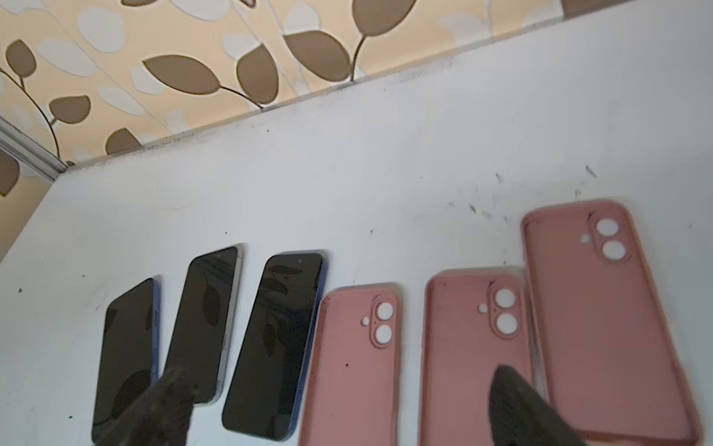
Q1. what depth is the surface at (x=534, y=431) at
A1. approximately 3.2in

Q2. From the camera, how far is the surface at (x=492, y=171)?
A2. approximately 14.6in

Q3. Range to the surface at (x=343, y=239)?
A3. approximately 15.8in

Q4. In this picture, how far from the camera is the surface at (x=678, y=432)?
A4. approximately 9.4in

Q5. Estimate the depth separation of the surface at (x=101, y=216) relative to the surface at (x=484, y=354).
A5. approximately 12.3in

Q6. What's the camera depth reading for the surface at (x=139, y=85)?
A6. approximately 23.8in

